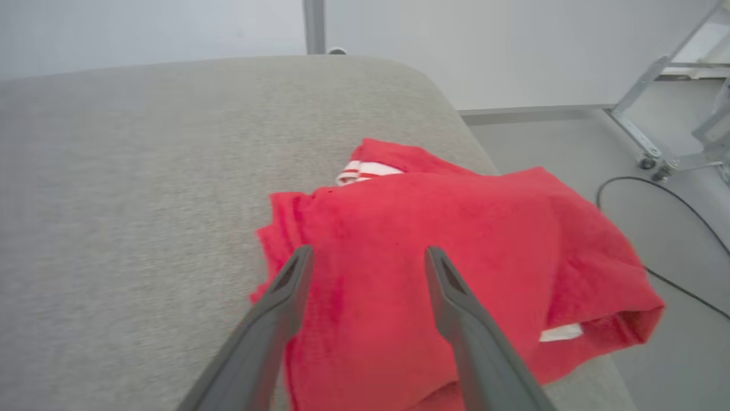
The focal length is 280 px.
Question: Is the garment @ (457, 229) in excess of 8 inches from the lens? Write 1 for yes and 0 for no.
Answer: 0

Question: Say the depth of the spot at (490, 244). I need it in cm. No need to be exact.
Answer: Somewhere near 16 centimetres.

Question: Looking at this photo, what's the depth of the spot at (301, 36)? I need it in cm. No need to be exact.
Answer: Estimated at 47 centimetres.

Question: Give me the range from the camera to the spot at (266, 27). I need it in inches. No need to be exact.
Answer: It's about 17 inches away.

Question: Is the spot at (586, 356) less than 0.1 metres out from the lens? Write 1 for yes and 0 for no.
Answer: 0

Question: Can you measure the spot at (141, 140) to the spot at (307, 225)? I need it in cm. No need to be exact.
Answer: Roughly 17 centimetres.

